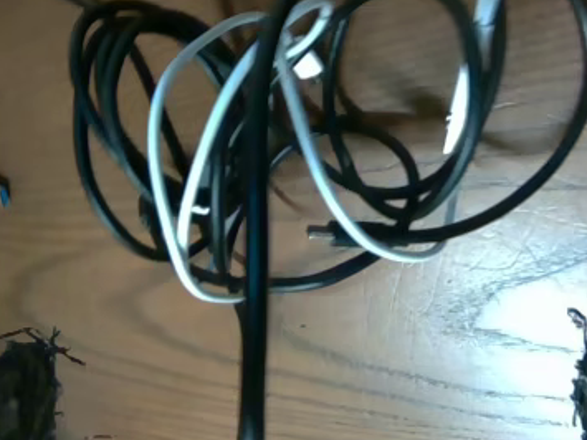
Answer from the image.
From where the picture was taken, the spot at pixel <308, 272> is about 25.0 cm away.
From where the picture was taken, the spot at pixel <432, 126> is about 20.0 cm away.
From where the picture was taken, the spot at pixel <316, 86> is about 21.7 cm away.
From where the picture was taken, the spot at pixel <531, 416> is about 22.0 cm away.
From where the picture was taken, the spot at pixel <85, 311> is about 34.2 cm away.
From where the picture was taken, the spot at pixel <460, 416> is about 23.7 cm away.
